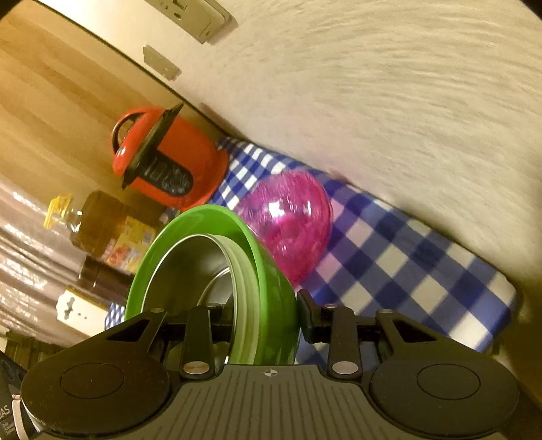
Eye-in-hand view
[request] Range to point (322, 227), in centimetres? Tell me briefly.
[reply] The camera sees point (322, 227) at a depth of 26.1 cm.
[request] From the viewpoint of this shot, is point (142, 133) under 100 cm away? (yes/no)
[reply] yes
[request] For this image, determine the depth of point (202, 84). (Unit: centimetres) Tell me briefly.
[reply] From where the picture was taken, point (202, 84) is about 37.5 cm away.
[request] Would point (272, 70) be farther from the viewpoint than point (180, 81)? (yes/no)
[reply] no
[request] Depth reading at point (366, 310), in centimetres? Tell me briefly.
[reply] The distance from the camera to point (366, 310) is 23.7 cm.
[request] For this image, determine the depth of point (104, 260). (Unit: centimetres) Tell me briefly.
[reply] The distance between the lens and point (104, 260) is 58.1 cm.
